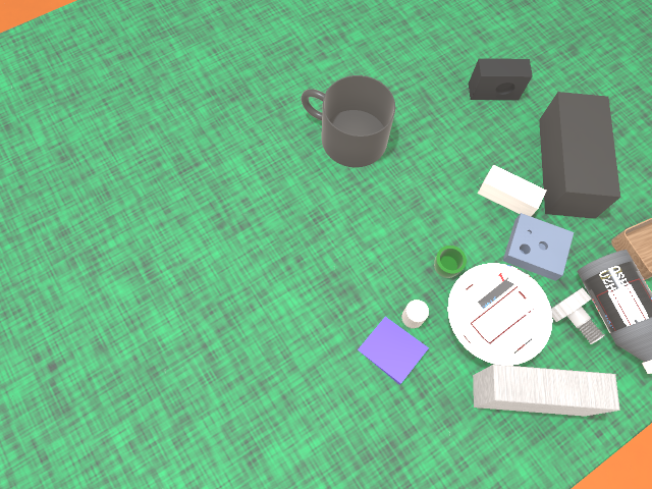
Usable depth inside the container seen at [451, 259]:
2.2 centimetres
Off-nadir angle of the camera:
22°
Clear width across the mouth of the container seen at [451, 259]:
2.8 centimetres
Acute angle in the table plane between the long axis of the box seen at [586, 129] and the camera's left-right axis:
85°
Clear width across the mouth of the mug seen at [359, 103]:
8.8 centimetres
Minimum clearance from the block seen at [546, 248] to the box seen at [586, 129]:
2.3 centimetres
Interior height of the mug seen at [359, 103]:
7.2 centimetres
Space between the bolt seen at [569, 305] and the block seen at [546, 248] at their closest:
2.4 centimetres
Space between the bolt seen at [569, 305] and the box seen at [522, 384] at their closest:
4.2 centimetres
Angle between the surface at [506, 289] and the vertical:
47°
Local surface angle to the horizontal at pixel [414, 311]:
0°
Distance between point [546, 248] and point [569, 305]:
8.6 centimetres
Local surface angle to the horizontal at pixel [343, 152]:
90°
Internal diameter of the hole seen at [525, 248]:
1.4 centimetres
